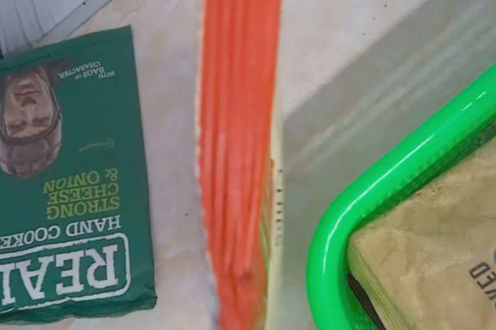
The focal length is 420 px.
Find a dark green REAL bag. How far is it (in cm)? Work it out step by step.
Location: (54, 172)
Edge pixels: (30, 50), (53, 320)
Size in pixels = sqrt((53 - 30)^2 + (320 - 50)^2) = 271 px
Physical size: about 24.3 cm
Distance from the camera = focal length * physical size / size in pixels = 420 * 24.3 / 271 = 37.7 cm
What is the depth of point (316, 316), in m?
0.252
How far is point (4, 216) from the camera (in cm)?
39.2
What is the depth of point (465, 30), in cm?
36.6
